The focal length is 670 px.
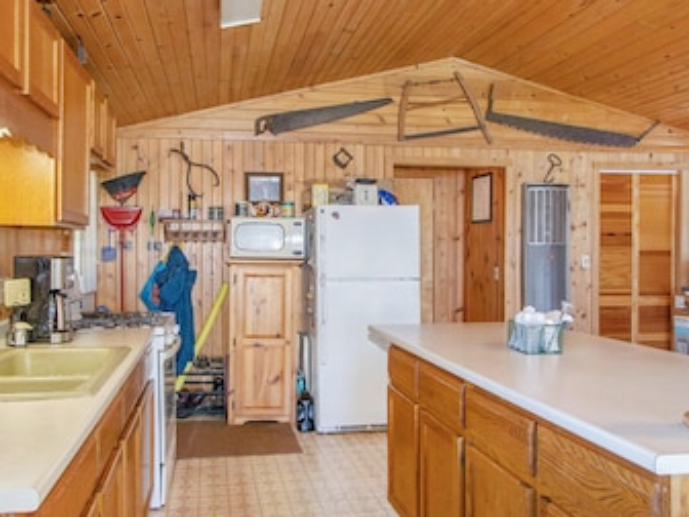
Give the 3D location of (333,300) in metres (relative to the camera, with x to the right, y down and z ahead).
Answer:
(-0.09, 0.30, 4.70)

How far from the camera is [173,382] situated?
3.73 meters

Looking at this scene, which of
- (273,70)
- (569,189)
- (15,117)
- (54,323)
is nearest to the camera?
(15,117)

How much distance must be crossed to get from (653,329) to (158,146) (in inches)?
181

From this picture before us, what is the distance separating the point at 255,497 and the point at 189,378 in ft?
5.51

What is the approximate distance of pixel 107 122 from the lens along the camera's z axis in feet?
11.8

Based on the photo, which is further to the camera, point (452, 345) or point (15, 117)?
point (452, 345)

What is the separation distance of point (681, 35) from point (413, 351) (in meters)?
2.87

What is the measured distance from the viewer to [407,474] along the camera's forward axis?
2.79 metres

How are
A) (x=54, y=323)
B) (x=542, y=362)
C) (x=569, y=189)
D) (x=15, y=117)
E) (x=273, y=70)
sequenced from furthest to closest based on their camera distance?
(x=569, y=189) → (x=273, y=70) → (x=54, y=323) → (x=542, y=362) → (x=15, y=117)

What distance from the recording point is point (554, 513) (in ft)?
5.44

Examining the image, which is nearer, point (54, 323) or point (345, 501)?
point (54, 323)

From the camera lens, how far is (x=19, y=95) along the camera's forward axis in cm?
190

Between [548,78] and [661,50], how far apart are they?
1.12 metres

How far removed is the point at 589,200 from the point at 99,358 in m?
4.62

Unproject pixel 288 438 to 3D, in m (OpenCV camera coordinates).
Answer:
(-0.39, 1.21, 4.46)

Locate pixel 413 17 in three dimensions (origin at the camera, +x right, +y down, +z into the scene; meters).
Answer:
(0.41, -1.46, 4.10)

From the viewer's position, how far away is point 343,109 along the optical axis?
5340 millimetres

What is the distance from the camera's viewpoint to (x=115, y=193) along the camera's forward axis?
4.80m

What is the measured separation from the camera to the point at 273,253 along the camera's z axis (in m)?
4.87

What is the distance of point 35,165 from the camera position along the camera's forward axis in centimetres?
237

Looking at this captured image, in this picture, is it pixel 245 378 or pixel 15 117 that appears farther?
pixel 245 378

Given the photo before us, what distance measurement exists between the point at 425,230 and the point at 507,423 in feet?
14.9
